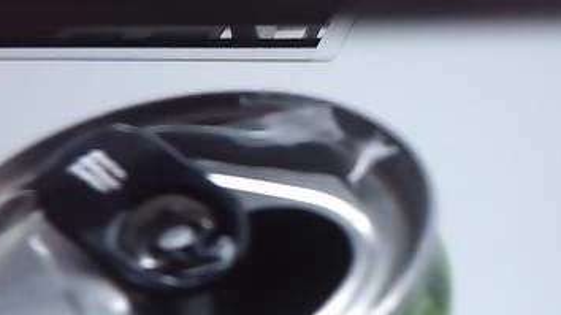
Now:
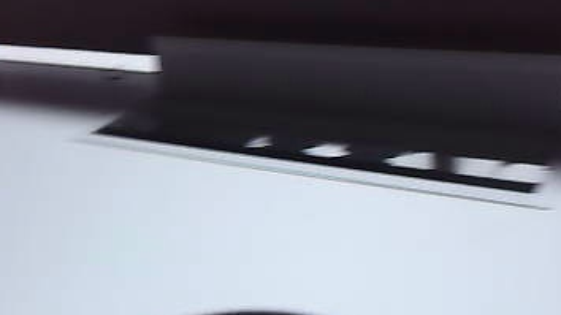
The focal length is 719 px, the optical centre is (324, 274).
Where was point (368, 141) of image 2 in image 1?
[143, 19]
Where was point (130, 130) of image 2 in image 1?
out of view
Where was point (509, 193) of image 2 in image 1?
[294, 50]
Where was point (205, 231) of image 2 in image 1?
out of view
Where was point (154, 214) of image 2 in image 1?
out of view
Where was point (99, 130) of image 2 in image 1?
out of view
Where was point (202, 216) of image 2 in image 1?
out of view
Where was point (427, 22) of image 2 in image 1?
out of view
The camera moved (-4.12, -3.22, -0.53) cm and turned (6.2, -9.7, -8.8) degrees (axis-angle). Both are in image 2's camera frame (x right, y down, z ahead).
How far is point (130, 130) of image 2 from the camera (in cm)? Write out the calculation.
In image 1: out of view, so can't triangulate
Estimated depth ~ 60.0 cm
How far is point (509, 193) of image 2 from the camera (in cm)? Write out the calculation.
In image 1: (294, 50)
Lens distortion: small
With the camera's turn undone = (294, 50) rotated by (-6.2, 9.7, 8.8) degrees = (443, 138)
Shift in x = 443 - 509 = -66 px
Pixels from centre = 443 - 324 = 119 px
Depth = (focal length * move right - pixels from centre * move ahead) / shift = (719 * (-4.12) - 119 * (-0.53)) / (-66) = (-2962.28 - (-63.07)) / (-66) = -2899.21 / (-66) = 43.9 cm
